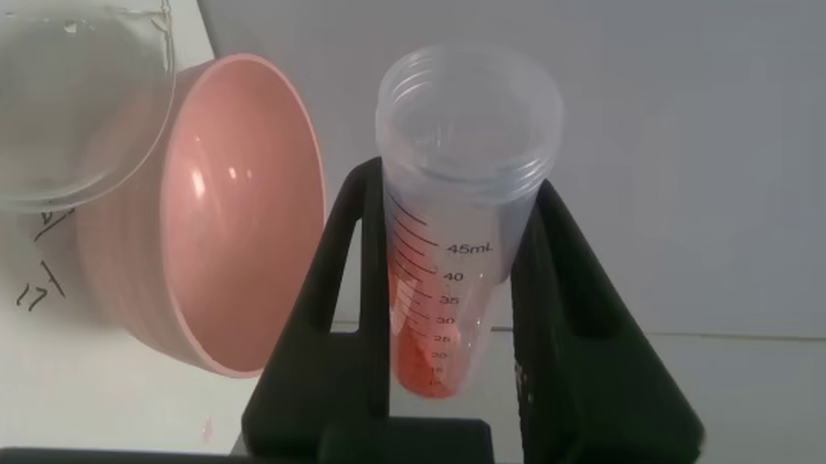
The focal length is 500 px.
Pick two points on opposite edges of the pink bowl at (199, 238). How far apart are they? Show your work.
Real size ≈ 13.9 cm
Opposite edges: (146, 342), (274, 65)
Size in the image = √((274 − 146)² + (342 − 65)²) = 305 px
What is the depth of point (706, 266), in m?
0.356
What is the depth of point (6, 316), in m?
0.188
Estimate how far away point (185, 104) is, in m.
0.180
